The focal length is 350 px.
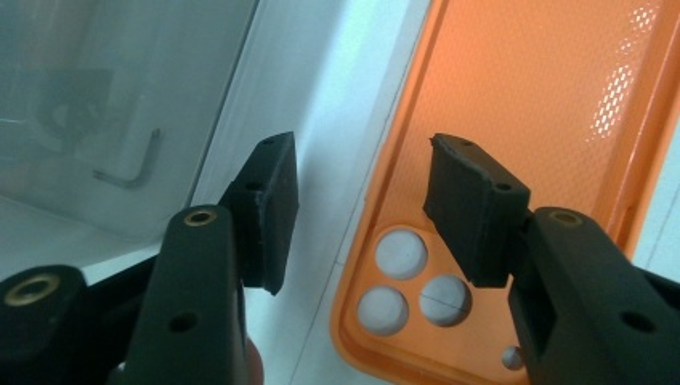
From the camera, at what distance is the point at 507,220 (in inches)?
2.86

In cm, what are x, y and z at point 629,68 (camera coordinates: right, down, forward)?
(8.9, -3.8, 10.6)

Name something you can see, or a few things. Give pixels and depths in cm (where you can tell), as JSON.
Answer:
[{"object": "hex key", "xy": [141, 174], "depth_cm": 11.9}, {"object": "clear box", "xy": [105, 105]}]

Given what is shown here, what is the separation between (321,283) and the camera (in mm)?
116

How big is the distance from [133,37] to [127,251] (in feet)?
0.241

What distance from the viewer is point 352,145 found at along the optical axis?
0.114 metres

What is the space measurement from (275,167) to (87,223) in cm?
8.4

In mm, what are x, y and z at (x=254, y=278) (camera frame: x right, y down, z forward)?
(-19, 19, 77)

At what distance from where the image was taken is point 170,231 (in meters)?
0.068

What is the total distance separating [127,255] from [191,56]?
0.235ft

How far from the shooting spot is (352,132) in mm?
114

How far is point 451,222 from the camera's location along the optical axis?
0.284 ft

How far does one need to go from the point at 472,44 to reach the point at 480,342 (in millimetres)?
94

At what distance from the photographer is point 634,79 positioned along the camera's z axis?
106mm

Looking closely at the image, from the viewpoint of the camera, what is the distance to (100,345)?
5.8cm
